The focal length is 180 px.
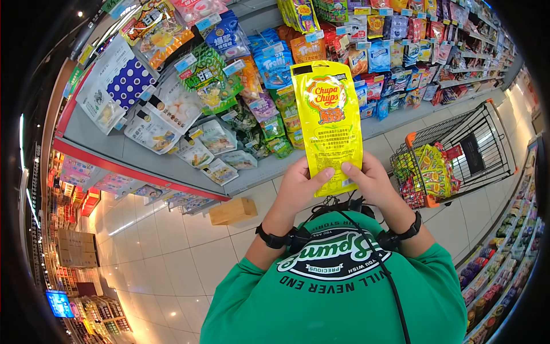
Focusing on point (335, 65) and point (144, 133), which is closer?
point (335, 65)

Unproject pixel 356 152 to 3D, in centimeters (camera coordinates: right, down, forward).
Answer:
(13.0, -4.4, 28.1)

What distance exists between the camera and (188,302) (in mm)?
1624

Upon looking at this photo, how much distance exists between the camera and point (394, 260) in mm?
232

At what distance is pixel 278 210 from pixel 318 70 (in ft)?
0.843

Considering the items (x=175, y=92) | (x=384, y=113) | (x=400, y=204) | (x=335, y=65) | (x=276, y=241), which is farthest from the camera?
(x=384, y=113)

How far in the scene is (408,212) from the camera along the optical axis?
0.927 ft

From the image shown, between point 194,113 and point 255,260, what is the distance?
0.735m

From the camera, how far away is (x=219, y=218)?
138.2cm

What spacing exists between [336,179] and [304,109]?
5.20 inches

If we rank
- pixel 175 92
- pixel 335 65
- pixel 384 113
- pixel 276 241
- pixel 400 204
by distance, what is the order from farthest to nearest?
pixel 384 113, pixel 175 92, pixel 276 241, pixel 400 204, pixel 335 65

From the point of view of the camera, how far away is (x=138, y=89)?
16.83 inches

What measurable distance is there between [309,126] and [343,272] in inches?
9.70

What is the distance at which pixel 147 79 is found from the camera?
424 millimetres

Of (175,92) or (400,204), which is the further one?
(175,92)

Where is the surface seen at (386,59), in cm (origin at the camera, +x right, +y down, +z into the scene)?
(61.0, -68.3, 70.7)

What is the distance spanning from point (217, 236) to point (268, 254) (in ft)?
4.893

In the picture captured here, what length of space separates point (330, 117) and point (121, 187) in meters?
1.245

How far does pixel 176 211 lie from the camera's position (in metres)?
1.799

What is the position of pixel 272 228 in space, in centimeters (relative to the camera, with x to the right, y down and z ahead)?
(-1.8, 10.2, 34.4)

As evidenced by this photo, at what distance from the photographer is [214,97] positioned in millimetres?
643

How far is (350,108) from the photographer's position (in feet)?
0.818
